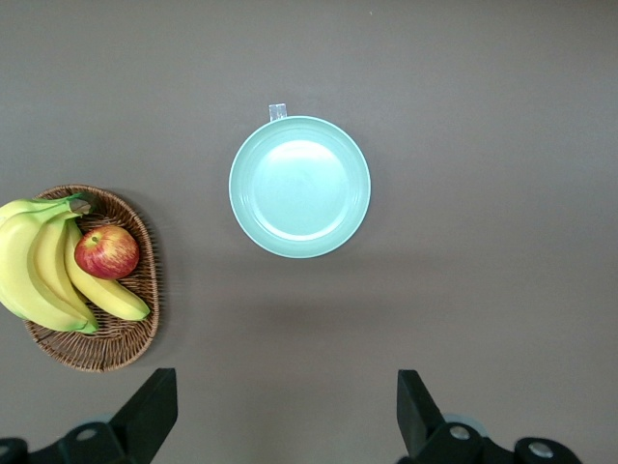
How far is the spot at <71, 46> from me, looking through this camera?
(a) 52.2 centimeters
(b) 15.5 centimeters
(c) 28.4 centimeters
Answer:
(a) 52.2 centimeters
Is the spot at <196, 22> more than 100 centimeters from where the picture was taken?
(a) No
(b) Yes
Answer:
(a) No
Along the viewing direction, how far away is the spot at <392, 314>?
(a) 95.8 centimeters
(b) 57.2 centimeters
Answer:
(b) 57.2 centimeters
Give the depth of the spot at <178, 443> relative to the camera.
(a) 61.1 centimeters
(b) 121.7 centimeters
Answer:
(a) 61.1 centimeters
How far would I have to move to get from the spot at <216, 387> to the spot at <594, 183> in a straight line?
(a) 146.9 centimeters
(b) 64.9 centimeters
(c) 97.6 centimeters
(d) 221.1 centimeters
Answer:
(b) 64.9 centimeters
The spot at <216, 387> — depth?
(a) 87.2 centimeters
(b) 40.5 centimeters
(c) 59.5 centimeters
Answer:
(c) 59.5 centimeters
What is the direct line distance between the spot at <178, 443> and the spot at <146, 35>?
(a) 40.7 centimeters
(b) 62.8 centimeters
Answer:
(b) 62.8 centimeters
